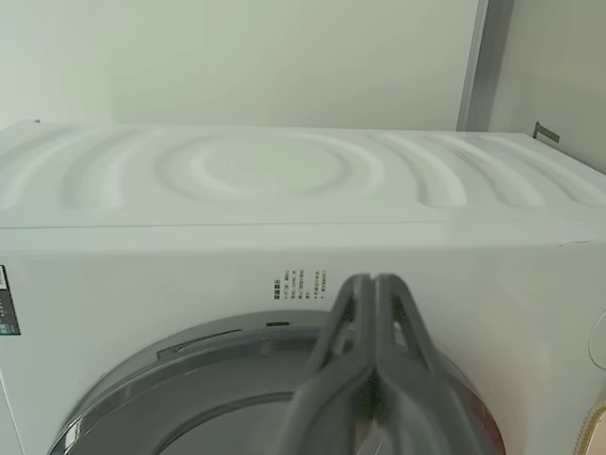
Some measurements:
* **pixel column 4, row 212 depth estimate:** 14.6 inches
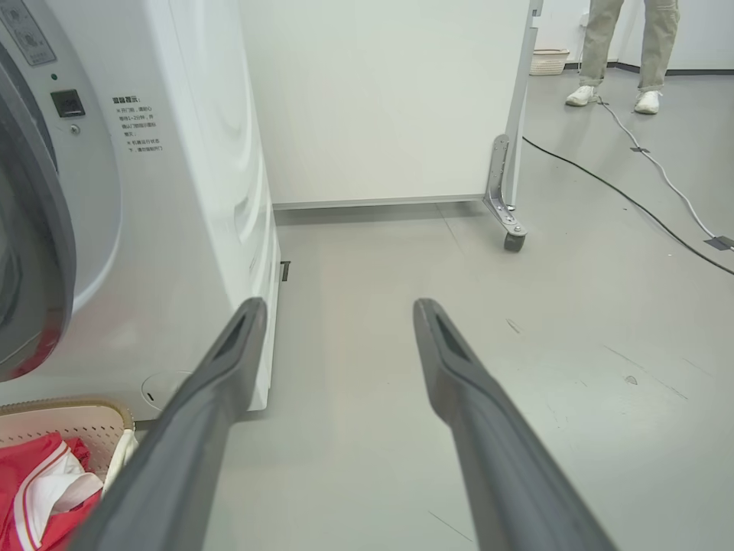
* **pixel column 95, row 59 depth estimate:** 8.8 inches
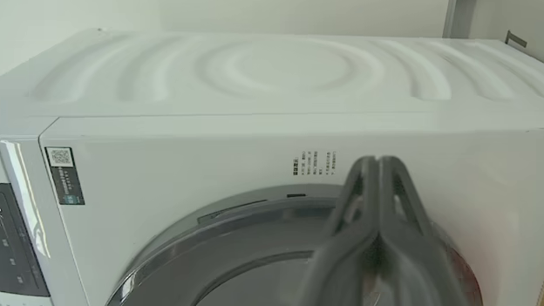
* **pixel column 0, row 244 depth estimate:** 15.7 inches
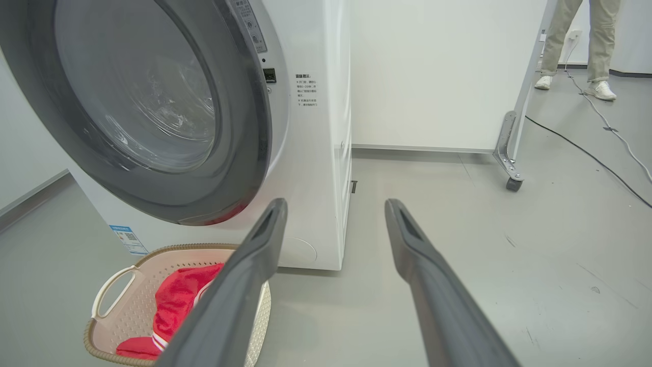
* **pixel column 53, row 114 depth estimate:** 14.7 inches
